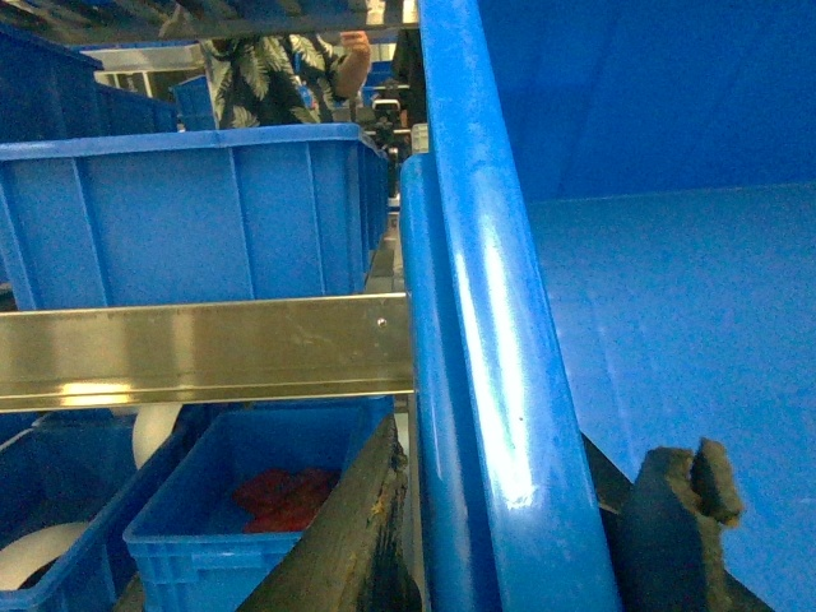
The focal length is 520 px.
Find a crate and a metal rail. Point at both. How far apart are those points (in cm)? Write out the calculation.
Crate: at (194, 555), depth ≈ 71.6 cm
Metal rail: at (321, 347), depth ≈ 46.3 cm
Gap in the image plane ≈ 38.3 cm
Depth gap = 71.6 - 46.3 = 25.3 cm
Straight-line distance = sqrt(gap in the image plane^2 + depth gap^2) = sqrt(38.3^2 + 25.3^2) = 45.9 cm
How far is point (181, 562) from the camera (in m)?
0.723
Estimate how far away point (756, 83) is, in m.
0.225
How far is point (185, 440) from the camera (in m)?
0.979
